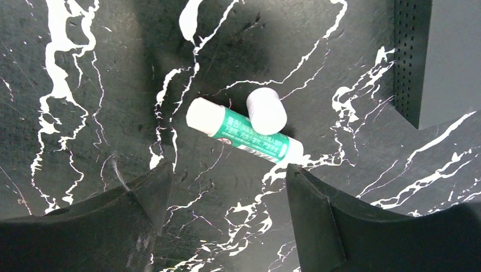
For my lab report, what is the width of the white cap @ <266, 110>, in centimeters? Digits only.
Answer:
2.0
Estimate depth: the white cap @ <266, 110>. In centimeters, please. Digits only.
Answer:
13.3
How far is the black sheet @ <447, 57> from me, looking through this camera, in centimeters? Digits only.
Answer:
11.6
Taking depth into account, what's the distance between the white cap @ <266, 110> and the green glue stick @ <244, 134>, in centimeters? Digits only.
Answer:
2.1
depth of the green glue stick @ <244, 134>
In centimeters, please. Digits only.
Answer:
14.5
